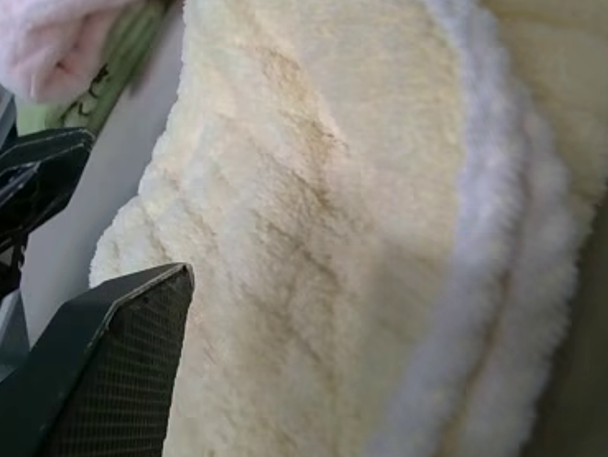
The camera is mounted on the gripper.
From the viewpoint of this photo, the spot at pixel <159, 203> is 170 mm away.
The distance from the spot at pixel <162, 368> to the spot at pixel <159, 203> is 85 mm.
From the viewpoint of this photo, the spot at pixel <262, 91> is 132 mm away.
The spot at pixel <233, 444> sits 110 mm from the camera.
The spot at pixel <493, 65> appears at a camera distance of 84 mm.
